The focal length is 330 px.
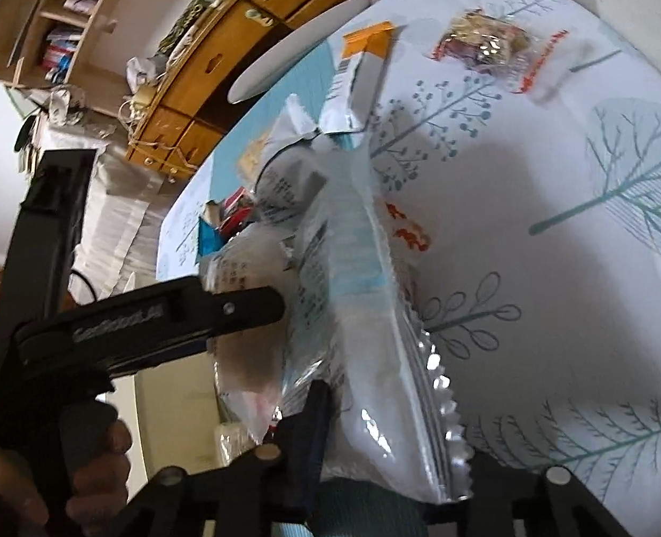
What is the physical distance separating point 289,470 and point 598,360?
130 millimetres

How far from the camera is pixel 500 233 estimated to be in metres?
0.146

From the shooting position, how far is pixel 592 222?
0.374 feet

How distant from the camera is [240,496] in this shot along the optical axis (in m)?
0.059

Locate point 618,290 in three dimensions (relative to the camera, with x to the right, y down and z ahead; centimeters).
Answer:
(12.3, 0.5, 10.0)

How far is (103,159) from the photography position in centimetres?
117.8

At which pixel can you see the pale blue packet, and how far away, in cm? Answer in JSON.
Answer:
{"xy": [377, 365], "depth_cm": 9.3}

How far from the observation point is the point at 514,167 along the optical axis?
147 millimetres

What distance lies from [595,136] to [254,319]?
0.196 metres

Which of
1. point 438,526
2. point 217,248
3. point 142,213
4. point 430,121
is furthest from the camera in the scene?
point 142,213

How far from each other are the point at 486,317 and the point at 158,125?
1.304 metres

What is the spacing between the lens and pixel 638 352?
0.087m

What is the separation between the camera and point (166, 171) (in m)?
1.259

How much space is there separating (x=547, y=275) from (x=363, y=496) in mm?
163

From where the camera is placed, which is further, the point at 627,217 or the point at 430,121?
the point at 430,121

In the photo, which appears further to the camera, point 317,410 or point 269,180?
point 269,180

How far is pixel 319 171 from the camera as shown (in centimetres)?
16.2

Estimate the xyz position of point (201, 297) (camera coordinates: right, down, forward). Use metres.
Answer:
(-0.049, 0.010, 0.116)
